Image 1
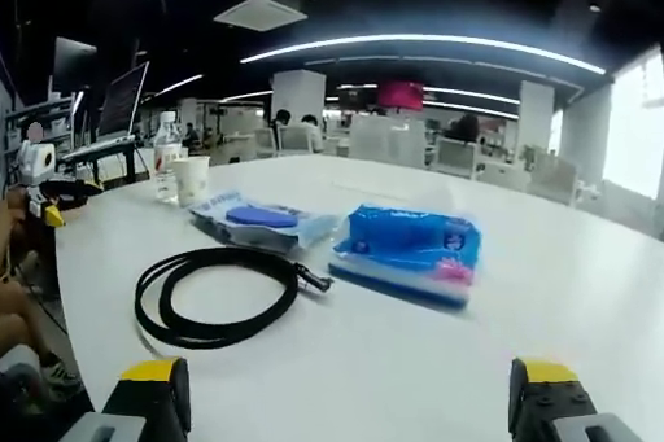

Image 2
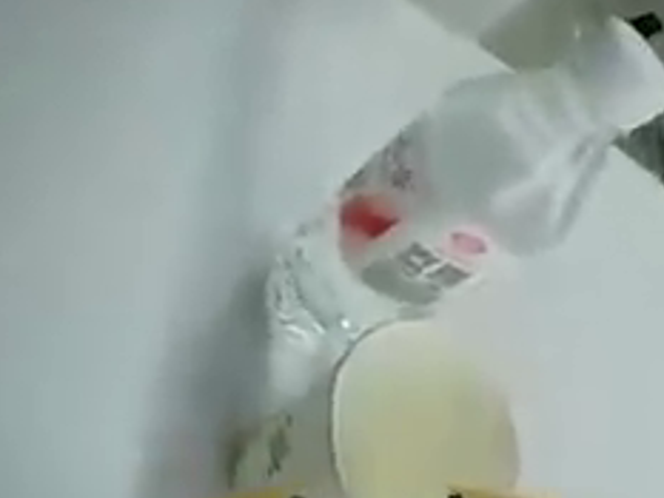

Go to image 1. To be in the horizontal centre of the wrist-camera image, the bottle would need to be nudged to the right.
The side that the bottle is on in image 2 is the right.
